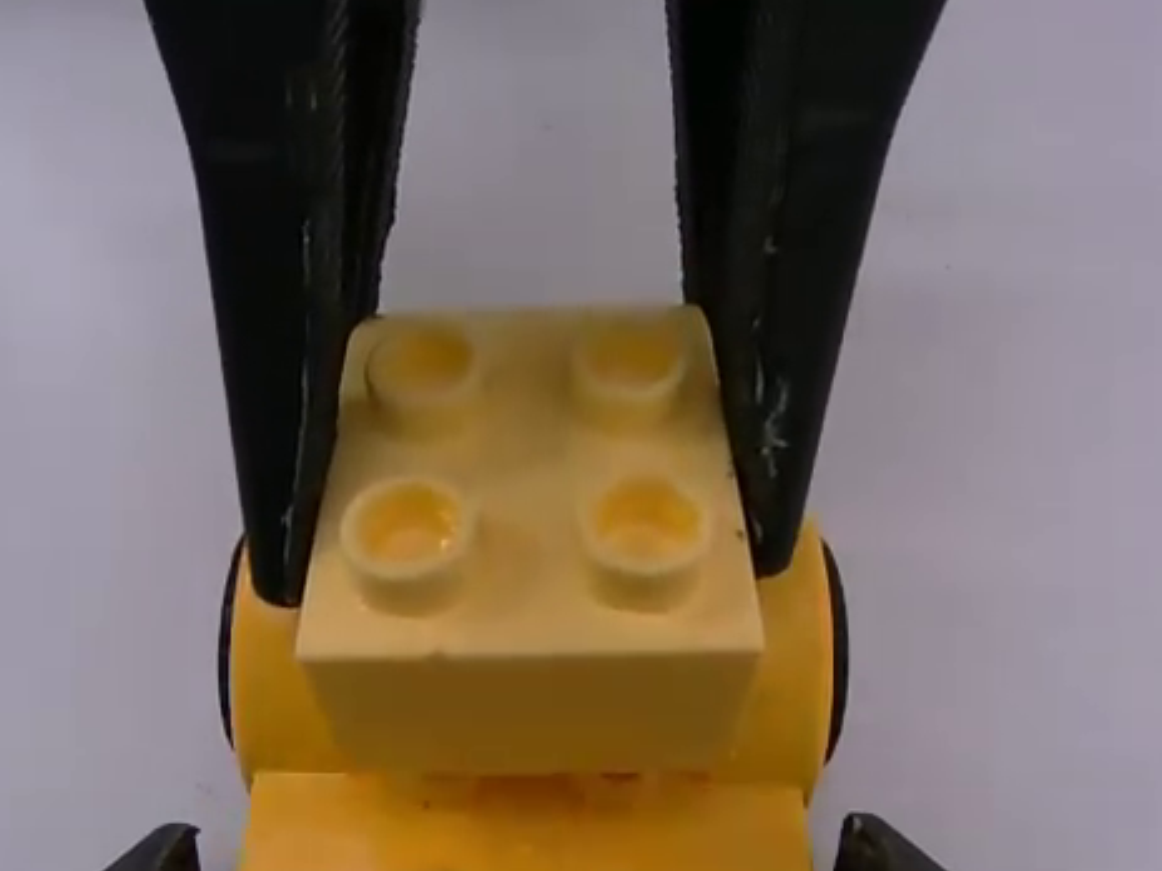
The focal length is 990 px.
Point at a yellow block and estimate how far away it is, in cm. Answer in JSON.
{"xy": [530, 606], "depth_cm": 7.1}
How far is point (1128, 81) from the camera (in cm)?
19.5
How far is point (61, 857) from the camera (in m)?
0.105
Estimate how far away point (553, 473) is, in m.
0.077
